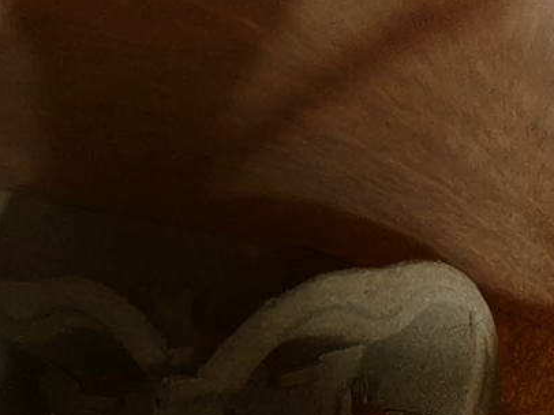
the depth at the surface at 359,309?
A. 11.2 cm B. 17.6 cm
A. 11.2 cm
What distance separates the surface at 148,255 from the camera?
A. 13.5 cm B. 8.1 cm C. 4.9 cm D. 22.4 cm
D. 22.4 cm
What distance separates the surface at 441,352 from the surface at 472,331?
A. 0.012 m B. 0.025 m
A. 0.012 m
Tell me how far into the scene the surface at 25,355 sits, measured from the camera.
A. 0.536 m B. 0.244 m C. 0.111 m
C. 0.111 m
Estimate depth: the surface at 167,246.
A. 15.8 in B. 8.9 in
B. 8.9 in
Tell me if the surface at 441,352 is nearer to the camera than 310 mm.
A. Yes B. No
A. Yes
